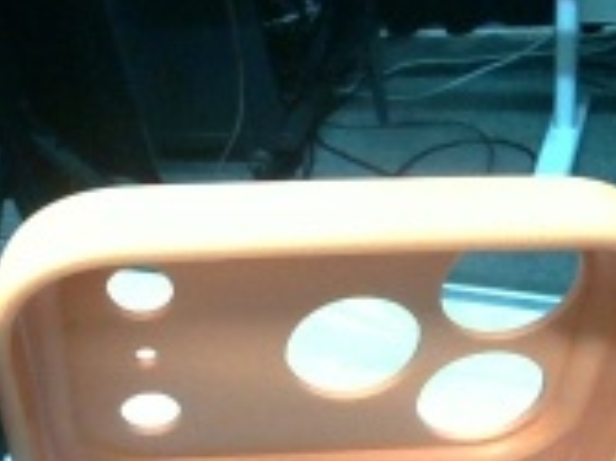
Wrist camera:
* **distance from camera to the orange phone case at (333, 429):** 0.097 m
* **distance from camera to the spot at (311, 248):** 0.077 m
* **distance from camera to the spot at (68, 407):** 0.091 m
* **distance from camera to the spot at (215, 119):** 1.637 m
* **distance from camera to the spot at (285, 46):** 1.746 m
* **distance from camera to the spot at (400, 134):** 1.841 m
